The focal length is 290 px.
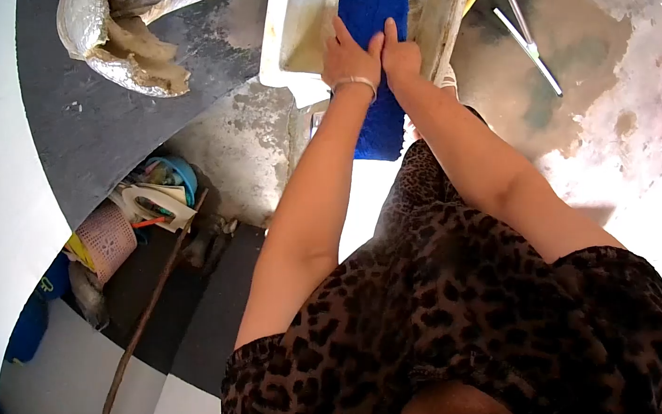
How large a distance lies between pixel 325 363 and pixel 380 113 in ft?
1.18

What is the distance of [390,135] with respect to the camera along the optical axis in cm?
44.6

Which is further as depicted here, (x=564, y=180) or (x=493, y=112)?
(x=564, y=180)

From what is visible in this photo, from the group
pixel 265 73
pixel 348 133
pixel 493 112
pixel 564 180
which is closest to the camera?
pixel 348 133

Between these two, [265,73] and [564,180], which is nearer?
[265,73]

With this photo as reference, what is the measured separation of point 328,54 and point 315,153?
0.17 m

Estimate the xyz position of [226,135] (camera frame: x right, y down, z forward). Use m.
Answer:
(-0.498, -0.317, 1.268)

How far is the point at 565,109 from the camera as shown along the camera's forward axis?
34.67 inches

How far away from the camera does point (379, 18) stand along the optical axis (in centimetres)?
39.7

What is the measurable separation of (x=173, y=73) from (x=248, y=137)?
1157mm

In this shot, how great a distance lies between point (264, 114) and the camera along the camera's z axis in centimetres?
116.6

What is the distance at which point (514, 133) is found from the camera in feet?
3.31

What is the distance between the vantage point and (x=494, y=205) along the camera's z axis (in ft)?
0.95

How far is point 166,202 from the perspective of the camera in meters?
1.30

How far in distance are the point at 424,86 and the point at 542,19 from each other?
35.30 inches

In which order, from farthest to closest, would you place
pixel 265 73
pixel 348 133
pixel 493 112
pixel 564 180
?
pixel 564 180 → pixel 493 112 → pixel 265 73 → pixel 348 133

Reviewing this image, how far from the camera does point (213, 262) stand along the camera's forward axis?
163.9cm

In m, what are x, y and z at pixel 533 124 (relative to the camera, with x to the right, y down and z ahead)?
(0.846, -0.330, 0.960)

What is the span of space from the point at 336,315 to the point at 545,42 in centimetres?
116.8

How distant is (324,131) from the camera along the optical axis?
348mm

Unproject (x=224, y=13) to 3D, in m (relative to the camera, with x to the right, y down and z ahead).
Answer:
(-0.221, -0.354, 0.435)

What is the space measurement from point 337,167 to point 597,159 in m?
1.48
